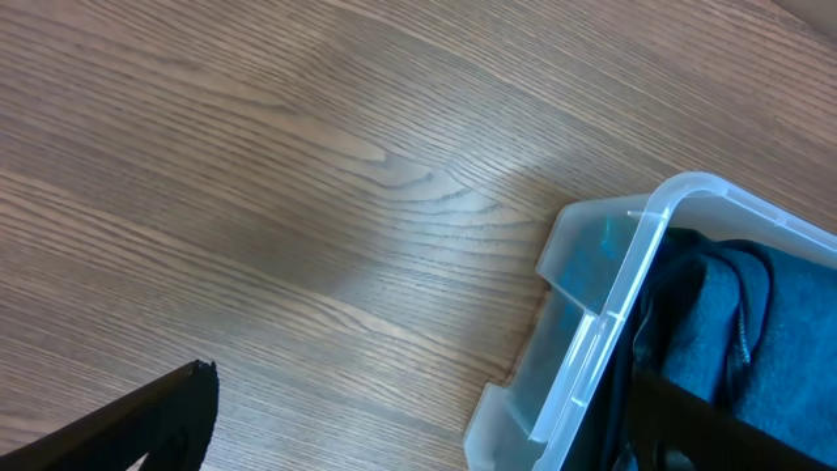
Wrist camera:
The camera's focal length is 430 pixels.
horizontal and vertical TCP correction for the container @ (513, 427): Right by 6.9 centimeters; down by 19.3 centimeters
the blue-green cloth @ (736, 338) horizontal offset from tool tip: Right by 17.8 centimeters
the container @ (513, 427) approach depth from fingertips: 15.0 centimeters
